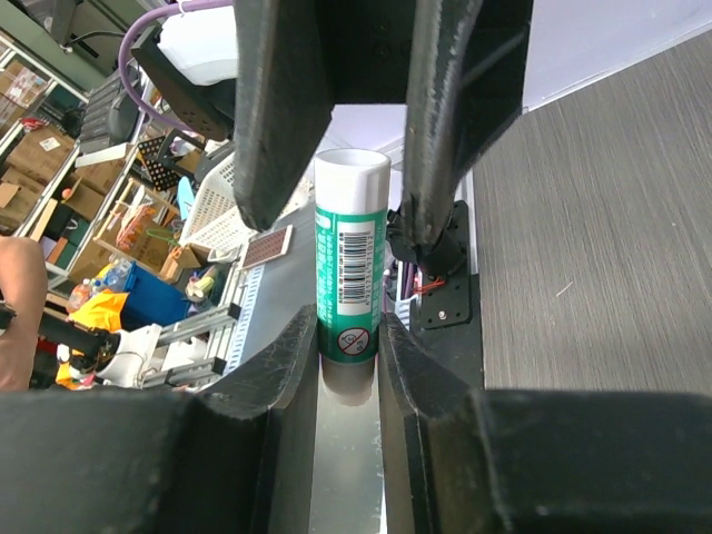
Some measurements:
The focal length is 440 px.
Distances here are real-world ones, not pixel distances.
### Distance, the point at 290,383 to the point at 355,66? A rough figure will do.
0.12 metres

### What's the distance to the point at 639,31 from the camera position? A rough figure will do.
0.60 metres

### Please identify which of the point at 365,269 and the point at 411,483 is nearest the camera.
the point at 411,483

